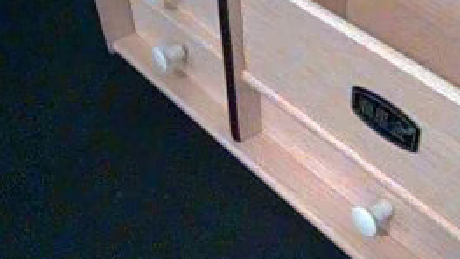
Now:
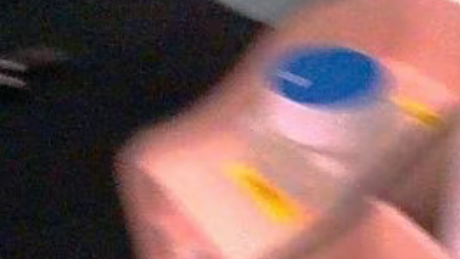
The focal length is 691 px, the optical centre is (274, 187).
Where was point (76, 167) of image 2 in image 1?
out of view
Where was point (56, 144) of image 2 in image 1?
out of view
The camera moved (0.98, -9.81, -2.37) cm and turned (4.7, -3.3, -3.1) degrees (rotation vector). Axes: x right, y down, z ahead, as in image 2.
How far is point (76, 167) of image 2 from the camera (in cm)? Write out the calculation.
Same point in image 1: out of view, so can't triangulate
Depth by eye ≈ 48.1 cm
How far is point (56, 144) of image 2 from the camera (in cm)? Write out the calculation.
Same point in image 1: out of view, so can't triangulate
Depth by eye ≈ 50.2 cm
